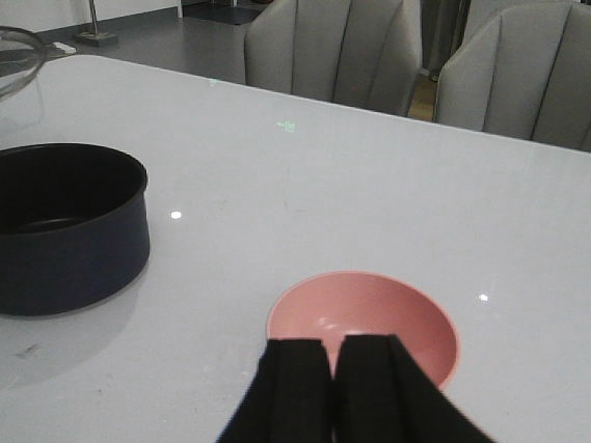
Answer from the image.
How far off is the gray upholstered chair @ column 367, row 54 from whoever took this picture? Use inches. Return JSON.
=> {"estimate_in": 52.7}
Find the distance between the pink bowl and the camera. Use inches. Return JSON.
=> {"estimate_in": 16.0}
